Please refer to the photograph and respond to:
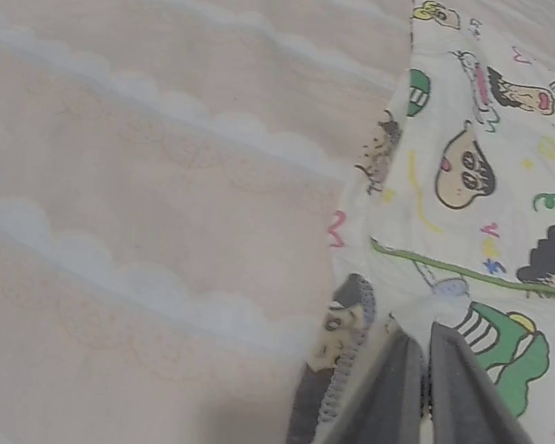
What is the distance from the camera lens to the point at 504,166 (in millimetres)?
172

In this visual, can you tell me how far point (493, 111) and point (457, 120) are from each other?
0.193 ft

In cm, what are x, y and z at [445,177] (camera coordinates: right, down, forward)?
(8.0, -2.0, 16.0)

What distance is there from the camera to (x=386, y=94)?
19.0 centimetres

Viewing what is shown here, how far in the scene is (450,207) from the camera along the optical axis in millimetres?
158

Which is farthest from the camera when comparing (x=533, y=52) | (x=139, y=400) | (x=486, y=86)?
(x=533, y=52)

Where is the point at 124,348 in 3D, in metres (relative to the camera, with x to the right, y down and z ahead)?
(-0.052, 0.042, 0.124)

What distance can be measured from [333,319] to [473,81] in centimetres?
16.5

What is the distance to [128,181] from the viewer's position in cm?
15.0

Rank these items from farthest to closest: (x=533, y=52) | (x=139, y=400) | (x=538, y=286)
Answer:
(x=533, y=52)
(x=538, y=286)
(x=139, y=400)

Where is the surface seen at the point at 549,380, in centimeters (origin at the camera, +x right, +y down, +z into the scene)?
(9.8, 6.9, 11.0)

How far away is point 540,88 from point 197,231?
0.262 meters

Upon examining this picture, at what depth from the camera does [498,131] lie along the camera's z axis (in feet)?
0.609

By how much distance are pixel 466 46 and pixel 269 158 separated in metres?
0.180

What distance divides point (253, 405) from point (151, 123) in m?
0.119

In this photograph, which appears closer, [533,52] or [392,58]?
[392,58]

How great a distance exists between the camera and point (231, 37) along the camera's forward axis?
0.194 m

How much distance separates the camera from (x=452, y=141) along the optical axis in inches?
6.48

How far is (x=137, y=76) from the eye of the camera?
173 mm

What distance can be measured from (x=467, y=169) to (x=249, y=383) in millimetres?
141

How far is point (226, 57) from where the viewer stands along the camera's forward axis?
0.612 ft

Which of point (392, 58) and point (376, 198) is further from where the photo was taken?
point (392, 58)

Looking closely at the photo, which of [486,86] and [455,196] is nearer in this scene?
[455,196]
